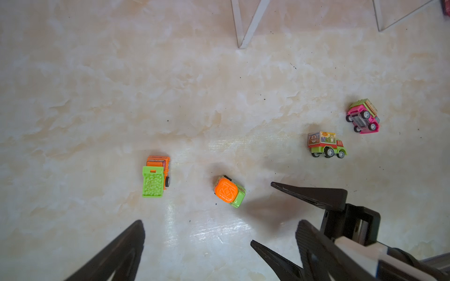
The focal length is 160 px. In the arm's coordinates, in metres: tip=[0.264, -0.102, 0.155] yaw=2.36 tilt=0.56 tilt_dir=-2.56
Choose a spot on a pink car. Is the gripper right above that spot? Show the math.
Pink car: pixel (361, 114)
Spot straight below the gripper: (207, 180)
Offset right in the image ≈ 0.250 m
Offset up in the image ≈ 0.097 m
Image right, in the arm's axes = (cos(yaw), sin(yaw)) = (cos(2.36), sin(2.36)) = (-0.710, 0.704)
Image up, in the arm's axes = (-sin(yaw), cos(yaw)) = (-0.704, -0.710)
Move = offset right * image right + offset up * image up = 0.250 * (-0.710, 0.704) + 0.097 * (-0.704, -0.710) = (-0.246, 0.107) m
Goal = tip + move = (0.264, -0.102) + (-0.246, 0.107) = (0.018, 0.005) m
Length of the move = sqrt((-0.246)^2 + 0.107^2) = 0.268 m
Lined up (within 0.02 m)? 0.268 >= 0.02, so no
